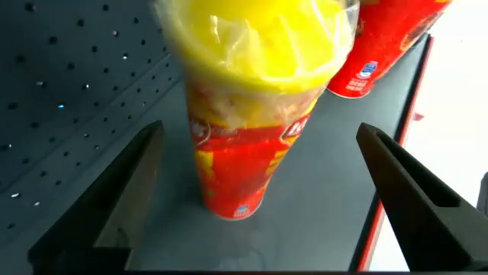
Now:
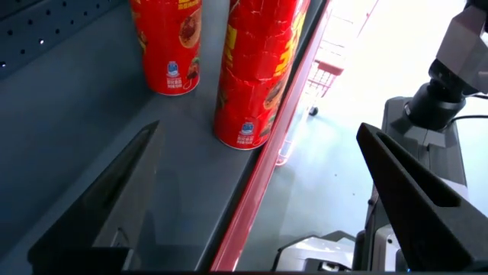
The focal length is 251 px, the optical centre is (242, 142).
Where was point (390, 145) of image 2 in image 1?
on the gripper
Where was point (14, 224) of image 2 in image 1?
out of view
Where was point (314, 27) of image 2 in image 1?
[411, 103]
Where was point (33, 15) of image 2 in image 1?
[104, 113]
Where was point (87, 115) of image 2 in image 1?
[149, 234]
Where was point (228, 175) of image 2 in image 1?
out of view
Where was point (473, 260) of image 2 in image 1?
on the gripper
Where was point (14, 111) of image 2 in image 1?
hidden
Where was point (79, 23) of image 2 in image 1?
[147, 103]
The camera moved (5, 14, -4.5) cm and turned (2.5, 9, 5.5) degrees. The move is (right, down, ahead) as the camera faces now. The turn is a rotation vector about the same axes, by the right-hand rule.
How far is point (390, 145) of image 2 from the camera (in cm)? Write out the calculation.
Same point in image 1: it moves with the camera, so can't triangulate
Estimated depth: about 10.9 cm
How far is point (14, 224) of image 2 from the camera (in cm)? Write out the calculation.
Same point in image 1: out of view, so can't triangulate
Estimated depth: about 20.4 cm
